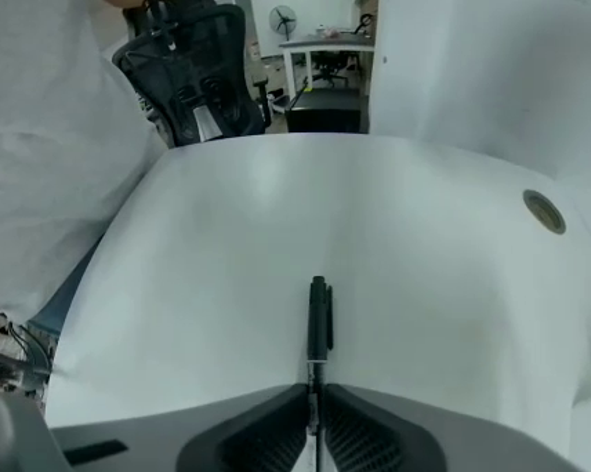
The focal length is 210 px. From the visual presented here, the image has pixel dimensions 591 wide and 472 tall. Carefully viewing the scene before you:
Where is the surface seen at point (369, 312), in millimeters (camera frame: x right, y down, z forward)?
(48, 49, 124)

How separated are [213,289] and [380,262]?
0.128m

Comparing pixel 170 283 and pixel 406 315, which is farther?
pixel 170 283

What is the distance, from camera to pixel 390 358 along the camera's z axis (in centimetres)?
10.4

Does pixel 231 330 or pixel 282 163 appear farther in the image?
pixel 282 163

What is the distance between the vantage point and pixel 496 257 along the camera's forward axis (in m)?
0.133

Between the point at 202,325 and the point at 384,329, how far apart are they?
126mm

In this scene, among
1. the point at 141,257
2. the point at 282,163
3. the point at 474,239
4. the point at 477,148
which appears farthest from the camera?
the point at 477,148

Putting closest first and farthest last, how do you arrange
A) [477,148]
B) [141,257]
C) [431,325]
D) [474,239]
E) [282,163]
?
[431,325] < [474,239] < [141,257] < [282,163] < [477,148]

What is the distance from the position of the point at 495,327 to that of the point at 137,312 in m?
0.280

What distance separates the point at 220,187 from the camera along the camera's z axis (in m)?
0.225

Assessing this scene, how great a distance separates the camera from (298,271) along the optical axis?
5.89 inches

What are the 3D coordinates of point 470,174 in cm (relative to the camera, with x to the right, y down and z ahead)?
(19.9, -8.1, 19.9)

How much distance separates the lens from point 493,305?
0.361 feet

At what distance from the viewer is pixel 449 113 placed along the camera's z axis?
453 millimetres

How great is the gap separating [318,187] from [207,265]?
125 millimetres

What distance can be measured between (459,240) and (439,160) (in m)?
0.121

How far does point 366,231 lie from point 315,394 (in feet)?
0.414

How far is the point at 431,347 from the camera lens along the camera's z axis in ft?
0.338

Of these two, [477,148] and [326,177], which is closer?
[326,177]

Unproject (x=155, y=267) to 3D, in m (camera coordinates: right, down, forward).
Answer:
(-0.127, 0.023, 0.171)

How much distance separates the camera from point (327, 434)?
0.247 ft

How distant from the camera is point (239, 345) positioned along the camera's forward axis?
12.0 centimetres
